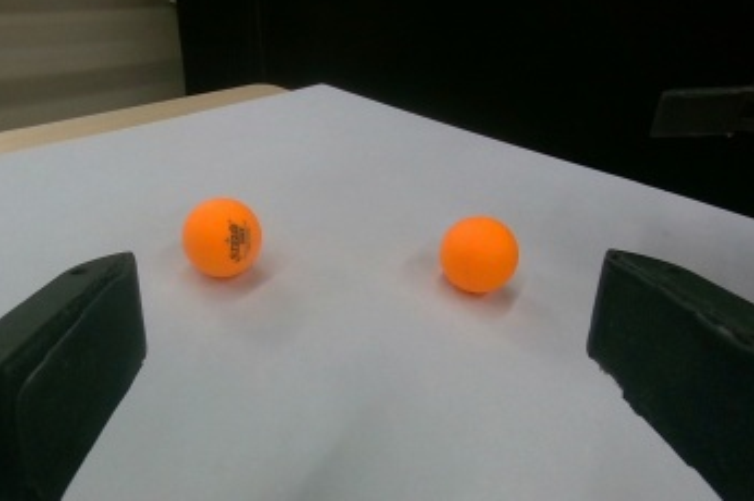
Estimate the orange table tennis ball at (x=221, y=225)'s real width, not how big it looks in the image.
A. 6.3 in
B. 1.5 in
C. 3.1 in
B. 1.5 in
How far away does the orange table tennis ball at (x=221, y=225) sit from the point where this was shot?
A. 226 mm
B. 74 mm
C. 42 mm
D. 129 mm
A. 226 mm
